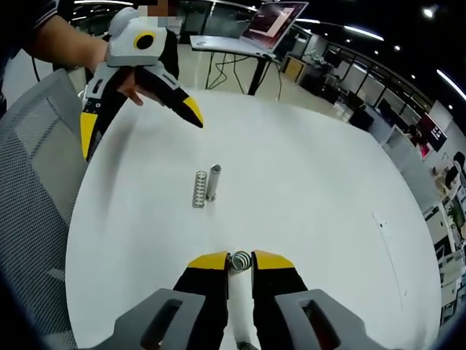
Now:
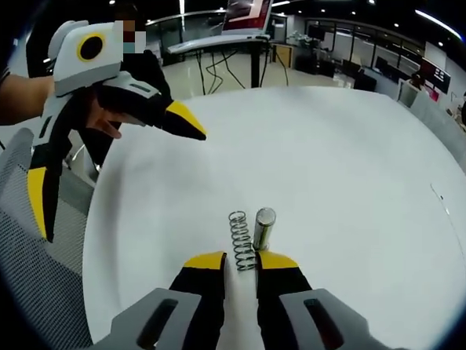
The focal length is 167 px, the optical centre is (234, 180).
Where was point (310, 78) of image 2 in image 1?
[310, 99]
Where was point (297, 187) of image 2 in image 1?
[252, 175]
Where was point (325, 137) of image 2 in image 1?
[288, 150]
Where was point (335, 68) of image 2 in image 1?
[339, 96]
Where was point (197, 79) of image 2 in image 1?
[204, 68]
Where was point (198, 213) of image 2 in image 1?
[182, 172]
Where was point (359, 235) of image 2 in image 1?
[288, 218]
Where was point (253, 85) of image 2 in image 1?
[249, 92]
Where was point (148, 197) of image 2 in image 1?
[149, 154]
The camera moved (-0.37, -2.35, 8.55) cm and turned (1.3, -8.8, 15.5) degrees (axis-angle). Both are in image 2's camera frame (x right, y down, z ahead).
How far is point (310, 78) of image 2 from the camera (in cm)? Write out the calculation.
Same point in image 1: (310, 99)
Lens distortion: too large to triangulate
Estimated depth: about 315.2 cm
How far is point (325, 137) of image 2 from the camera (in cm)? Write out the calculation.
Same point in image 1: (288, 150)
Lens distortion: too large to triangulate
Estimated depth: about 24.0 cm
